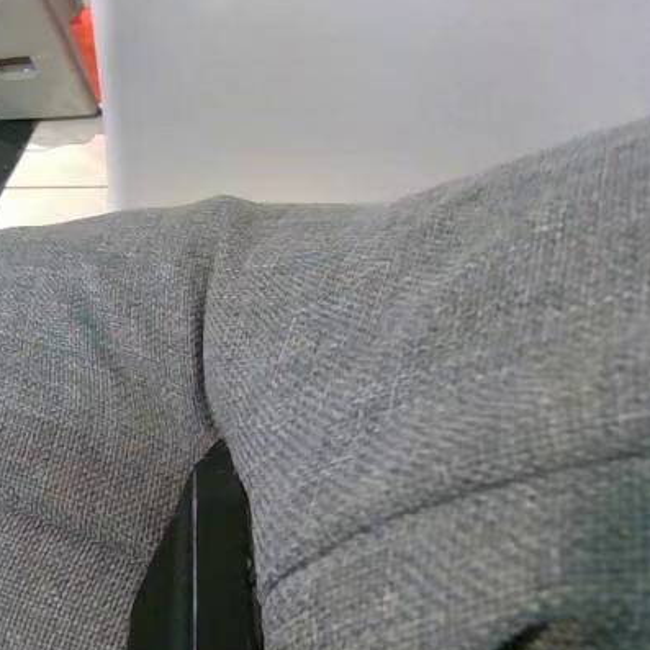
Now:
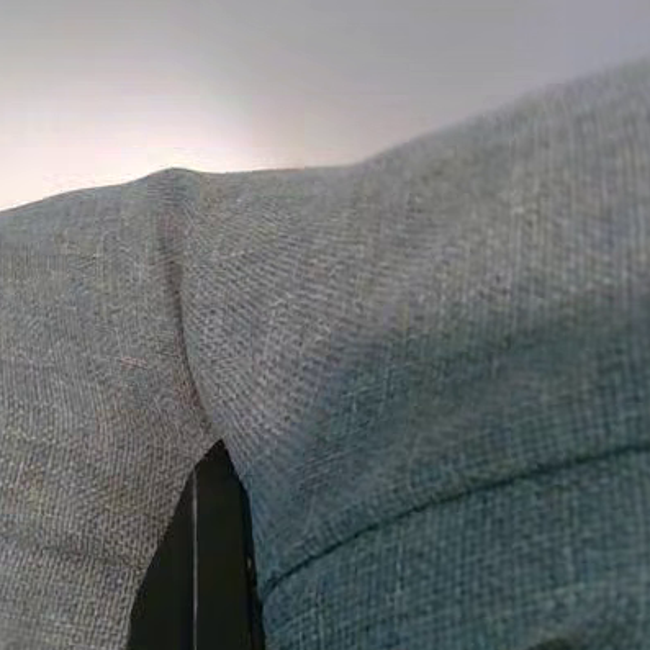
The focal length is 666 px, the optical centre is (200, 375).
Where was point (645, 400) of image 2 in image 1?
moved
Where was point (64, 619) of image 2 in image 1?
moved
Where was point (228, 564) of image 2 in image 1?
on the gripper
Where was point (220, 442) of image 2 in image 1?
on the gripper
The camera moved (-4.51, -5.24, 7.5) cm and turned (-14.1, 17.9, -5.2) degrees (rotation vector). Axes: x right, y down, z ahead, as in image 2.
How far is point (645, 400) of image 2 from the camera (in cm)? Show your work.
Same point in image 1: it moved, so can't triangulate
Estimated depth ~ 6.2 cm
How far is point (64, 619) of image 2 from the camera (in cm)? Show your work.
Same point in image 1: it moved, so can't triangulate
Estimated depth ~ 10.2 cm
